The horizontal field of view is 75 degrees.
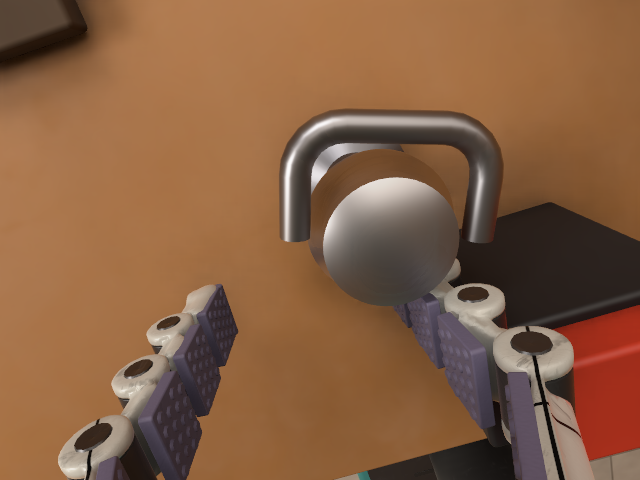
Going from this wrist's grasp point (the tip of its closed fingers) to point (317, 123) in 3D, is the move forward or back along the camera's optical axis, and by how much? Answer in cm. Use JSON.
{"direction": "back", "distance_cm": 5.3}

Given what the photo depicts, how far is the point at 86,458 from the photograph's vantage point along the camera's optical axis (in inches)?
3.34

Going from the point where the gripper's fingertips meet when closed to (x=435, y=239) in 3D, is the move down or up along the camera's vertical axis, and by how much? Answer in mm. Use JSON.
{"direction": "up", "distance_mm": 24}

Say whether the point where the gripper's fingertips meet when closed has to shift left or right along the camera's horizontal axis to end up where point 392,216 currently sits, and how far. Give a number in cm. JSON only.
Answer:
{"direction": "right", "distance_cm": 1.9}

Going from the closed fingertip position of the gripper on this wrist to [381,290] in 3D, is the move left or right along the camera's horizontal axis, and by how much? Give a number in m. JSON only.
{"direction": "right", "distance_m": 0.018}

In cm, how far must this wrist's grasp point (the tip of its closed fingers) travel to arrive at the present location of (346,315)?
6.2

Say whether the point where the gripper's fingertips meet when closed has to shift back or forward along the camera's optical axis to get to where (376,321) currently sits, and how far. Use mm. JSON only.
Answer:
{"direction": "forward", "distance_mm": 61}

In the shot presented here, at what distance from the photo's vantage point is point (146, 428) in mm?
95

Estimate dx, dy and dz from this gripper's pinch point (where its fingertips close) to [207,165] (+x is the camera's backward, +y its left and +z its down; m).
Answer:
(-0.031, 0.046, -0.056)

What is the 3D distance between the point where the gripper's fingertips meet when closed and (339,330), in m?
0.066

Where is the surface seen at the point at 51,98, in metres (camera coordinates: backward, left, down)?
(-0.167, 0.108, -0.057)

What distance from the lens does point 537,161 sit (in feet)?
0.605

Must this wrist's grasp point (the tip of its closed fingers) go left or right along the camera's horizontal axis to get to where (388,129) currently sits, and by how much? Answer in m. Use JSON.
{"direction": "right", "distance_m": 0.018}

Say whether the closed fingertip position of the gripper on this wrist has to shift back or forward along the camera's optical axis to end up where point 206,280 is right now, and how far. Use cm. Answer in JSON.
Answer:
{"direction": "forward", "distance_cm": 4.9}

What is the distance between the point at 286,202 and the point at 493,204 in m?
0.051

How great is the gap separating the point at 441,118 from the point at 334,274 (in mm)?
45

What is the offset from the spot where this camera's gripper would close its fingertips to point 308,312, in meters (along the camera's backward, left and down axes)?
(-0.057, 0.003, 0.011)

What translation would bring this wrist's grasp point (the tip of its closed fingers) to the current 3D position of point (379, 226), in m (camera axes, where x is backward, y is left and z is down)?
(0.050, -0.016, -0.028)

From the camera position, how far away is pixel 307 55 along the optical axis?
16.5cm

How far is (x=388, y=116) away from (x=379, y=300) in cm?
4.6
